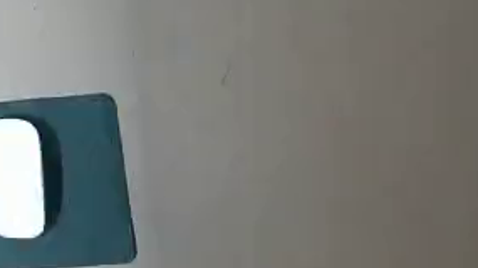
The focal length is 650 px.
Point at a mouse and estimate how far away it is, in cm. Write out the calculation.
Location: (12, 175)
Opposite edges: (10, 119), (10, 237)
Apparent size = 237 − 119 = 118 px
Actual size ≈ 11.0 cm
Depth = focal length × actual size ÷ apparent size = 650 × 11.0 ÷ 118 = 60.6 cm
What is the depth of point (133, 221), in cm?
62.7
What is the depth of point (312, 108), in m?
0.599
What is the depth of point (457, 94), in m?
0.595
